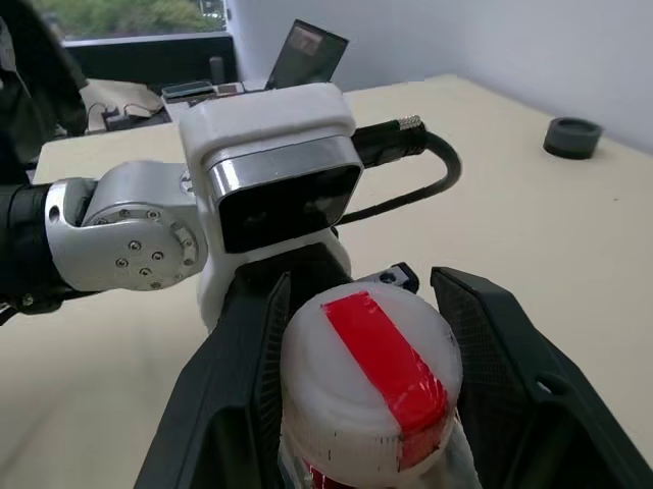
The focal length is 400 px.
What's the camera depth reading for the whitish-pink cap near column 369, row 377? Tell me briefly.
Somewhere near 7.6 cm.
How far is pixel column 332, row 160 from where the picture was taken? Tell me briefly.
Close to 11.1 cm.
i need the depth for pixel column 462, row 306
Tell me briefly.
8.5 cm from the camera.
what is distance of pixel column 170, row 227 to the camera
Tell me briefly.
Roughly 19.8 cm from the viewpoint.
